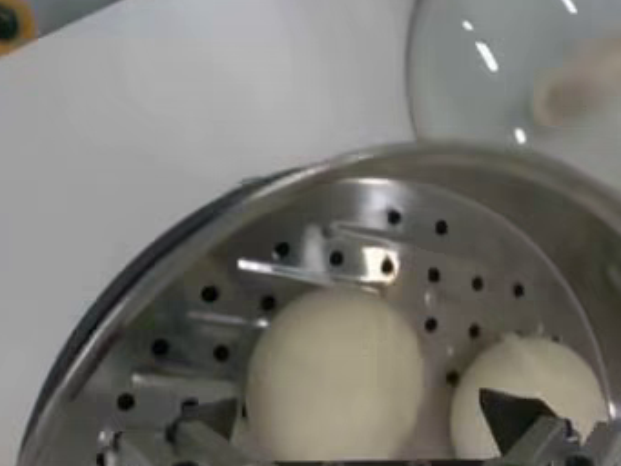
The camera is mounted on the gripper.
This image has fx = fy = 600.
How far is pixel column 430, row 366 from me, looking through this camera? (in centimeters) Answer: 28.1 cm
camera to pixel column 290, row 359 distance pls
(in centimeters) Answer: 22.5 cm
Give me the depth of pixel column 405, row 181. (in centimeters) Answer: 27.4 cm
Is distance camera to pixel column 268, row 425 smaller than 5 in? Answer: no
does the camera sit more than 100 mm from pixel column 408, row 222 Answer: yes
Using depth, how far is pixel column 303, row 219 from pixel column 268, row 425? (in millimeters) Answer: 86 mm
